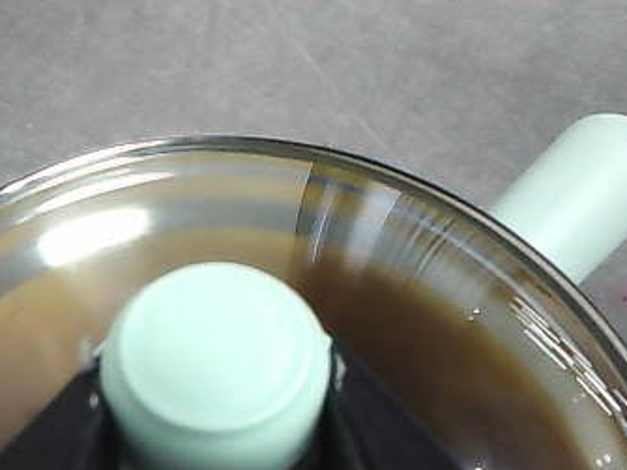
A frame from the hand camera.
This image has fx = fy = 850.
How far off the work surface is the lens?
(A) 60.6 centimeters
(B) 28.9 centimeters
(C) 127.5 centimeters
(B)
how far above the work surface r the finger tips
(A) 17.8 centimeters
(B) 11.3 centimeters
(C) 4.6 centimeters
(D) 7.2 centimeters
(A)
